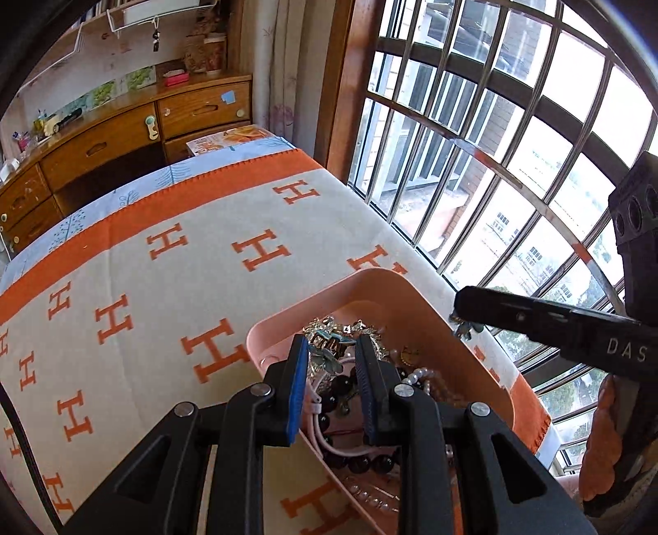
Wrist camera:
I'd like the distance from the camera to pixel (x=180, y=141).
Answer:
674 mm.
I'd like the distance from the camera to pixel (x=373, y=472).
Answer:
138 mm.
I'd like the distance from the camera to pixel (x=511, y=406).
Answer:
130 mm.
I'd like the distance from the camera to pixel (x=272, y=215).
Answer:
282 mm.
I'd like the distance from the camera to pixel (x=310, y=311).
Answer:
185 mm.
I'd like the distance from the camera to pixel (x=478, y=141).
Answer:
420 mm.
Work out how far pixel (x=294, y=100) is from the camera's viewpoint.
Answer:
740 mm.
